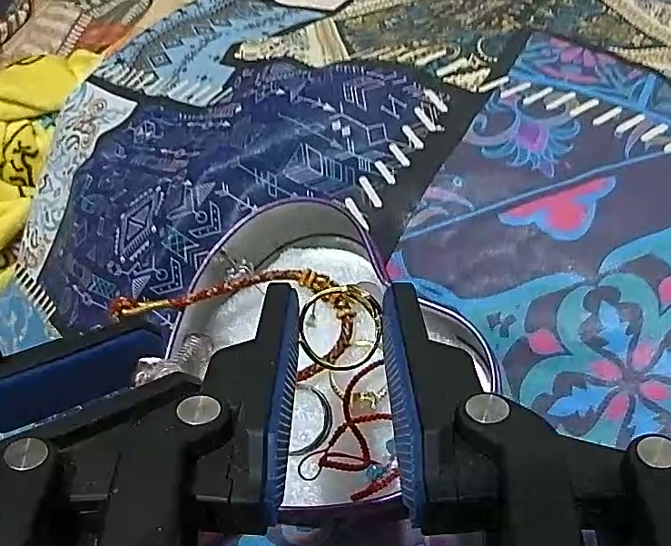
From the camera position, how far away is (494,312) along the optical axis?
0.177 m

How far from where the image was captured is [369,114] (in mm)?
220

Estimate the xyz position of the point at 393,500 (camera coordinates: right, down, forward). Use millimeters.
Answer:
(15, 62, 143)

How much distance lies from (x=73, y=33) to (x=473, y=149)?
0.668 metres

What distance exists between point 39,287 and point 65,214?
0.048 m

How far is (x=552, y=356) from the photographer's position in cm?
16.6

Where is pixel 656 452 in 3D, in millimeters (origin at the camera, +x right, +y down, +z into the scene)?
(46, 28, 69)

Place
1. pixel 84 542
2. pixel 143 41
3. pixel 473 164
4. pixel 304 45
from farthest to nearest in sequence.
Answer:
pixel 143 41 > pixel 304 45 > pixel 473 164 > pixel 84 542

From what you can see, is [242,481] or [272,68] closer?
[242,481]

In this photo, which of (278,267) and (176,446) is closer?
(176,446)

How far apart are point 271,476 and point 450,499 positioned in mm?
25

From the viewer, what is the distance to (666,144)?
0.588 ft

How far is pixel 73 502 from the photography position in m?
0.069

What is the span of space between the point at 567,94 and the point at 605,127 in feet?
0.078

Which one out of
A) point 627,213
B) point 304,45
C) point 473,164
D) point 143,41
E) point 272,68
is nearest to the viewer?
point 627,213

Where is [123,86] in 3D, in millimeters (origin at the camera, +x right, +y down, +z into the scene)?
(-142, -120, 340)

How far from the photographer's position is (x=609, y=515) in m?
0.069

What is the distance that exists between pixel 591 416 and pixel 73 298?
0.232 m

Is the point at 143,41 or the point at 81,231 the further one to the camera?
the point at 143,41

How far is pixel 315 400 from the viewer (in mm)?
163

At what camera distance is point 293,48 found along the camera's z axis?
28.3 cm

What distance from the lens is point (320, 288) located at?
0.584 ft

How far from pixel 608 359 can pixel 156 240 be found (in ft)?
0.570
